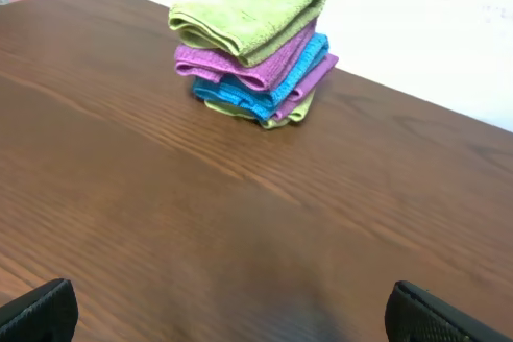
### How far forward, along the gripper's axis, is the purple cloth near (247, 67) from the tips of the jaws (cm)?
27.3

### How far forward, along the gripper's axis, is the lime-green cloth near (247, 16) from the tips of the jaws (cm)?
29.5

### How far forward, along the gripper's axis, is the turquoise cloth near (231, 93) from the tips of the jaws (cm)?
30.8

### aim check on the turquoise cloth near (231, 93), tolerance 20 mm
yes

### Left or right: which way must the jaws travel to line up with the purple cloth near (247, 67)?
right

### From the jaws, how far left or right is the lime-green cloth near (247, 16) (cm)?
right by 1.9

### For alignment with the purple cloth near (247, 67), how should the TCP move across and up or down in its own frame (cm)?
right by 1.9, then up by 2.5

